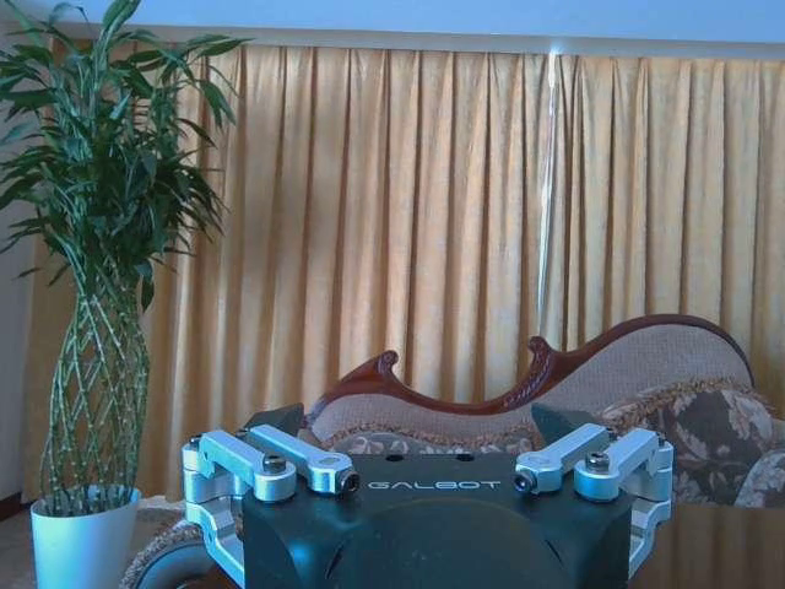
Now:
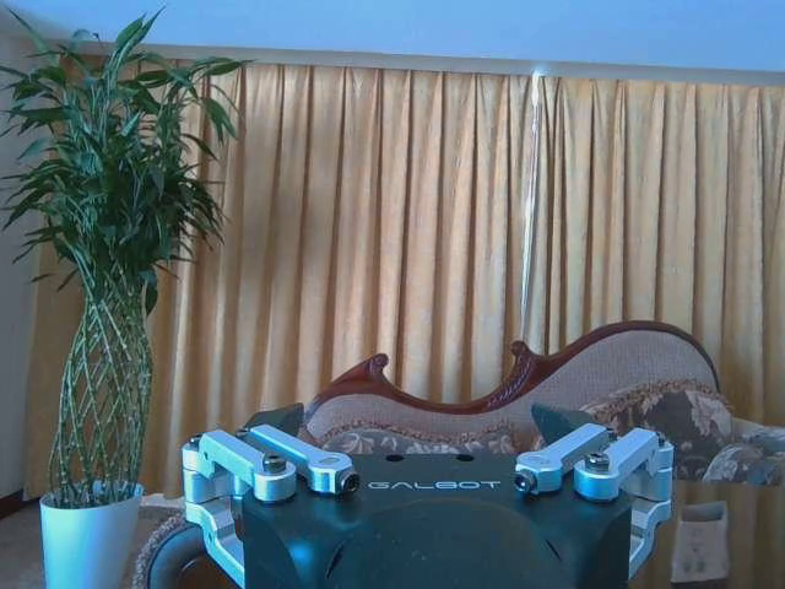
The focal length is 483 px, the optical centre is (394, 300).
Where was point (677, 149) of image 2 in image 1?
[704, 131]
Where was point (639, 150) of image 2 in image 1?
[663, 133]
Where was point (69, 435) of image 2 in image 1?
[61, 438]
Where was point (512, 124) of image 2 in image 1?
[527, 106]
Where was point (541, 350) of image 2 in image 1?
[559, 346]
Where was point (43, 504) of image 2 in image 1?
[34, 512]
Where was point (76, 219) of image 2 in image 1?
[66, 209]
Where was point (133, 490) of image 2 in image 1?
[129, 495]
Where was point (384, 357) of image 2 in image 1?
[393, 355]
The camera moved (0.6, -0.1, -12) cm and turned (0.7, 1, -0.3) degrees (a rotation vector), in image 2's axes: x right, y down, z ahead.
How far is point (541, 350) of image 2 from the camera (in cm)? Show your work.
Match in image 1: (559, 346)
Lens distortion: small
Without the rotation = (559, 346) rotated by (-0.7, -1, 0.3) degrees = (550, 353)
Parallax in x = 550 - 541 = 9 px, too small to triangulate
Depth by eye ≈ 241.0 cm
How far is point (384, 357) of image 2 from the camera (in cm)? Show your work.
Match in image 1: (393, 355)
Lens distortion: small
Without the rotation = (393, 355) rotated by (-0.7, -1, 0.3) degrees = (384, 361)
Parallax in y = 361 - 357 = 4 px, too small to triangulate
Depth by eye ≈ 193.5 cm
